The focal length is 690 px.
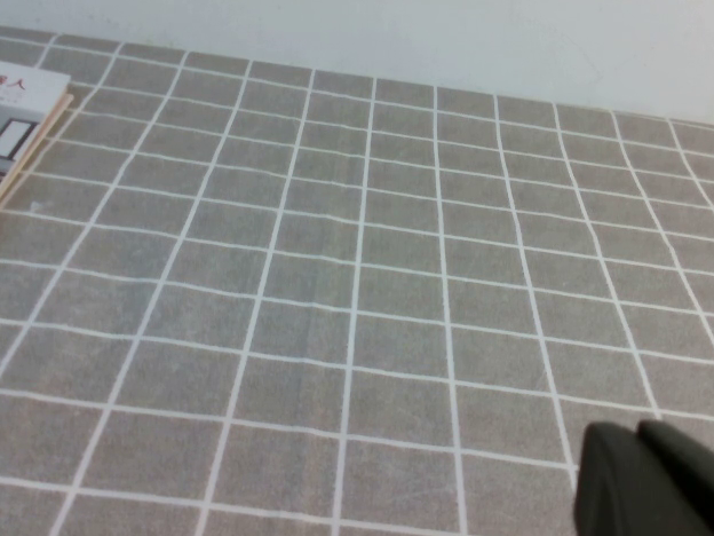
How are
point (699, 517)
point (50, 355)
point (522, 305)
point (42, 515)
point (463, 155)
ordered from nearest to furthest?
point (699, 517)
point (42, 515)
point (50, 355)
point (522, 305)
point (463, 155)

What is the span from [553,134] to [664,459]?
46.2 cm

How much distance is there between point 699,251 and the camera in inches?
17.33

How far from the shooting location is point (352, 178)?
0.446 metres

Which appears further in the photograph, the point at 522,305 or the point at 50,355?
the point at 522,305

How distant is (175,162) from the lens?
430mm

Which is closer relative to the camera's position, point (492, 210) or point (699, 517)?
point (699, 517)

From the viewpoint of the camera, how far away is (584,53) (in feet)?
1.801

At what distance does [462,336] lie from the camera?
13.77 inches

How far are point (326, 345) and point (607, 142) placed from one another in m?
0.316

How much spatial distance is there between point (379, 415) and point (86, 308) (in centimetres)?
14.5

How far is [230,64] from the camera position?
536mm

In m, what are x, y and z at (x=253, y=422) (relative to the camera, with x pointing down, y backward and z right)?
(0.065, -0.291, -0.044)

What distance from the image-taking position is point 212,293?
345 millimetres

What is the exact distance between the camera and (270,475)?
0.272 meters

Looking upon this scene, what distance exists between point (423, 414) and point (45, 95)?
31.4cm

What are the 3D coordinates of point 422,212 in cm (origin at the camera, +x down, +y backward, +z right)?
(-3.4, -42.9, 4.1)

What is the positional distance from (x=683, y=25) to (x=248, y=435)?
459mm

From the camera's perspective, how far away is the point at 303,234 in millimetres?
394

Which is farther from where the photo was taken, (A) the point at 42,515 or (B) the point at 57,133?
(B) the point at 57,133

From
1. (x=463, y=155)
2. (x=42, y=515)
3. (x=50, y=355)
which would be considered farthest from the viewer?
(x=463, y=155)

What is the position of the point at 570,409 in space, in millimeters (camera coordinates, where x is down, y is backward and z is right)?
(66, -324, 99)

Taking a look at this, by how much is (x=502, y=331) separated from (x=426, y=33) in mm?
280
